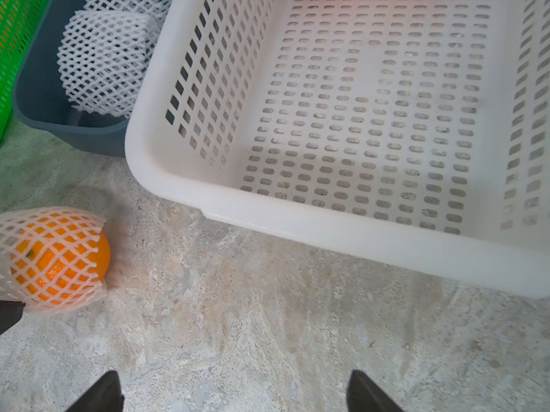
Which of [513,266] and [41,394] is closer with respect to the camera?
[513,266]

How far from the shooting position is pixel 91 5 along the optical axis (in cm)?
29.0

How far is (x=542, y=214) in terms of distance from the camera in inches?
7.27

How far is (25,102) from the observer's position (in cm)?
23.2

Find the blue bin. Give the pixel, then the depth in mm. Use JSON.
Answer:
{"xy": [39, 94], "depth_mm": 246}

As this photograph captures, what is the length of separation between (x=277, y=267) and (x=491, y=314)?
148mm

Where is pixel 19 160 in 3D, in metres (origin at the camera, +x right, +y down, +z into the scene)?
(-0.313, -0.054, 0.291)

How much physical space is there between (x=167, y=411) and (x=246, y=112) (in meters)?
0.251

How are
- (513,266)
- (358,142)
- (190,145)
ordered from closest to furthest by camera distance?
(513,266)
(190,145)
(358,142)

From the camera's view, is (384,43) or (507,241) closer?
(507,241)

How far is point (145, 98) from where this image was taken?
0.520 ft

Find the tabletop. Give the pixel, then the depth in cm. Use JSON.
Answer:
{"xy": [231, 348], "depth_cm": 21.0}

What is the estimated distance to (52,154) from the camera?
28.7cm

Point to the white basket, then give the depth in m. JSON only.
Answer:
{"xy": [315, 227], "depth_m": 0.129}

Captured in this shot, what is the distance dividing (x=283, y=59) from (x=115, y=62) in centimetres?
16.5

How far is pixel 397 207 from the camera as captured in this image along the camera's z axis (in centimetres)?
23.2

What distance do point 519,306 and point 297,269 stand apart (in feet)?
0.482

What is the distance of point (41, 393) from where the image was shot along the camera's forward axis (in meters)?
0.206

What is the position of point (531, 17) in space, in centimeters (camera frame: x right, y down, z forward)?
(18.4, -12.8, 24.6)

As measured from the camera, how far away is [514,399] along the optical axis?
19.2 cm
